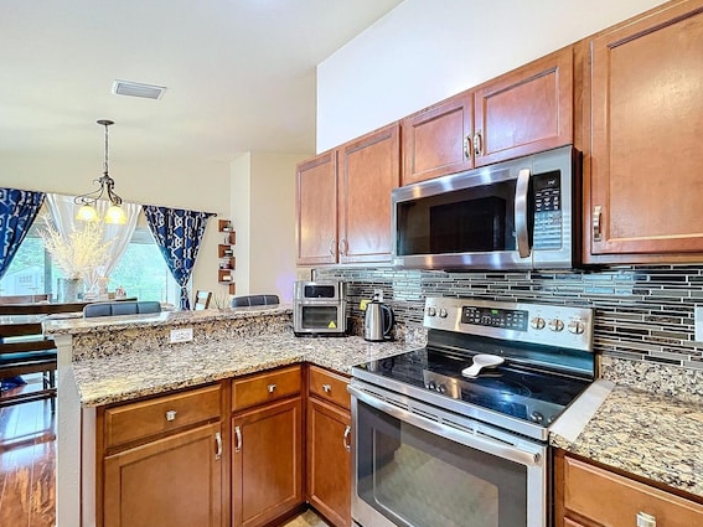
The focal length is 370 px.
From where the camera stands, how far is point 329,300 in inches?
94.1

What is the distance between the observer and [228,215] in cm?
565

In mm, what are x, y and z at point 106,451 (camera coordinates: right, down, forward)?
(-871, 669, 1328)

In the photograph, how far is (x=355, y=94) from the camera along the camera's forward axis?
2461 millimetres

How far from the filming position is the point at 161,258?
17.1 feet

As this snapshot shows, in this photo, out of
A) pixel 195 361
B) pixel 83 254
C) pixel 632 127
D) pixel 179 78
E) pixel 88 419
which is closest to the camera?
pixel 632 127

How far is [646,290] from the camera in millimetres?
1349

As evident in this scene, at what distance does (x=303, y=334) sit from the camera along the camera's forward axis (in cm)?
239

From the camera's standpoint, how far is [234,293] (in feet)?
17.7

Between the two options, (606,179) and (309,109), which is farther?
(309,109)

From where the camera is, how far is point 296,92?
123 inches

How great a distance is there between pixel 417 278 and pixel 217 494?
1.43 metres

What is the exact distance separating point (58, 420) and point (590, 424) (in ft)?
7.09

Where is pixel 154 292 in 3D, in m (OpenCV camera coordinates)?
(-2.72, 0.39, 5.17)

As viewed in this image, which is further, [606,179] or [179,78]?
[179,78]

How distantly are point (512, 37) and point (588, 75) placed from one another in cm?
58

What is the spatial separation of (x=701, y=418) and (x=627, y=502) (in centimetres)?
42

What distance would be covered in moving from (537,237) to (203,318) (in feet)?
5.94

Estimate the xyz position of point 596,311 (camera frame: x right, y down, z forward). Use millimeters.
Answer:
(967, 191, 1461)

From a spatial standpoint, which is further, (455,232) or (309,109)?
(309,109)

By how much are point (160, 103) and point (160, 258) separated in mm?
2652

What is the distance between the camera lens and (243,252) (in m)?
5.19

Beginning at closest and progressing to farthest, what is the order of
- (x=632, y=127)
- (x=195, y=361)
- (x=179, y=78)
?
(x=632, y=127) → (x=195, y=361) → (x=179, y=78)
